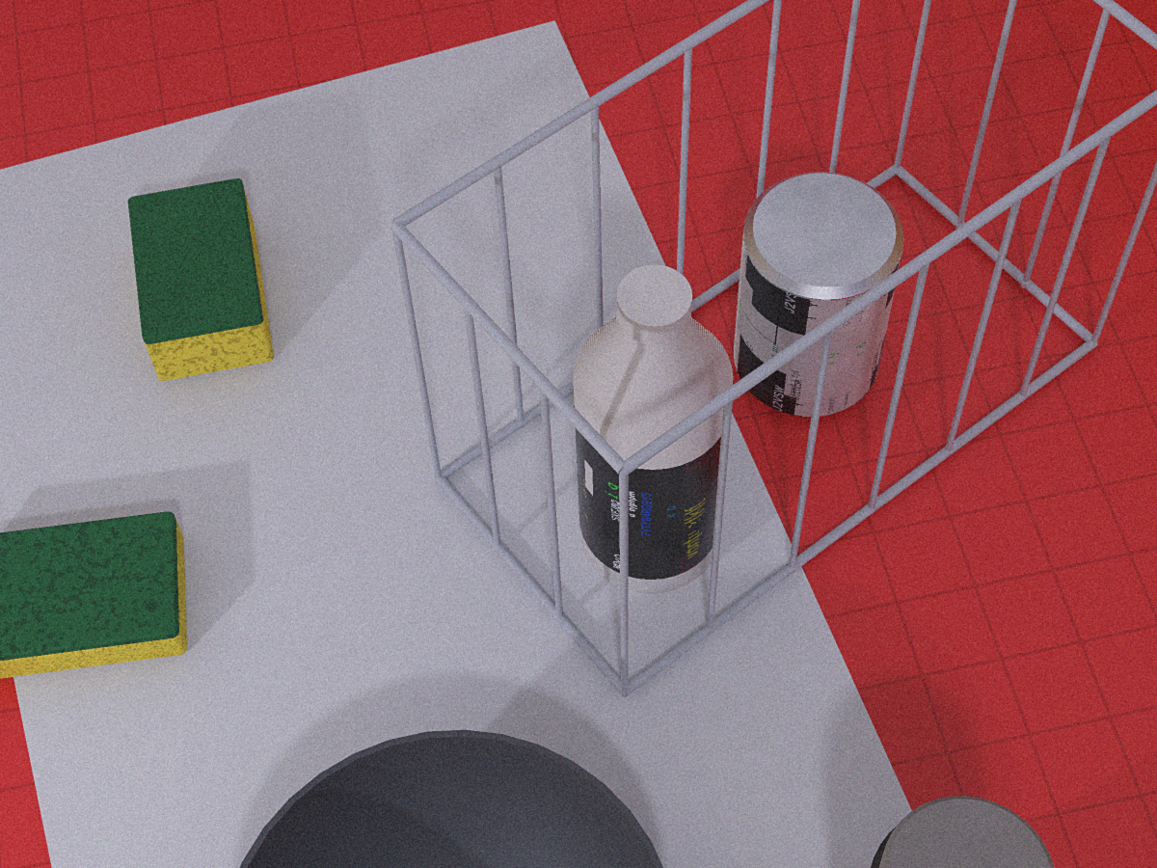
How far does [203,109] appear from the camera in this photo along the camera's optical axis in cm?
107.8

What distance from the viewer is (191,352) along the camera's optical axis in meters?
0.964

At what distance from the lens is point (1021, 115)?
106.2cm

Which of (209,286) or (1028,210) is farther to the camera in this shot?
(1028,210)

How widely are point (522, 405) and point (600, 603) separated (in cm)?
10.8

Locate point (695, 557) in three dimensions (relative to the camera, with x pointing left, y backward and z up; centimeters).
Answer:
(-5.5, -89.7, -5.8)

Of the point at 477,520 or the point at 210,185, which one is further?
the point at 210,185

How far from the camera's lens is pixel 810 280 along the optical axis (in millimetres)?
871

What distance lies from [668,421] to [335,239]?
306 millimetres

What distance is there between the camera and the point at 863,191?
2.943 feet

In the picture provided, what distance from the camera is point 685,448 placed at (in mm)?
803

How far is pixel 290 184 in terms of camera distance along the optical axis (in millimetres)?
1048

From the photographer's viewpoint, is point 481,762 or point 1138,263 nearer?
point 481,762

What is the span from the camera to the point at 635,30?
1.101 m

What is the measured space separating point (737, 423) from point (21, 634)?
1.177 feet

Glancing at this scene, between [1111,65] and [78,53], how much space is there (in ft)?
1.928

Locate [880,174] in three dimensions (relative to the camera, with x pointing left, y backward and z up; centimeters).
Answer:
(-16.3, -103.5, 14.0)
